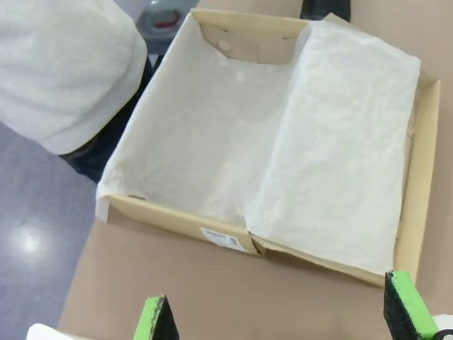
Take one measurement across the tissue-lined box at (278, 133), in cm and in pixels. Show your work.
Actual span ≈ 43.1 cm
Endpoints: (140, 100), (431, 170)
Span in pixels = √((431 − 140)² + (170 − 100)²) = 299 px
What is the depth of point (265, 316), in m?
0.515
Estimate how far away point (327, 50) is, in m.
0.543
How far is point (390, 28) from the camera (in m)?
0.685
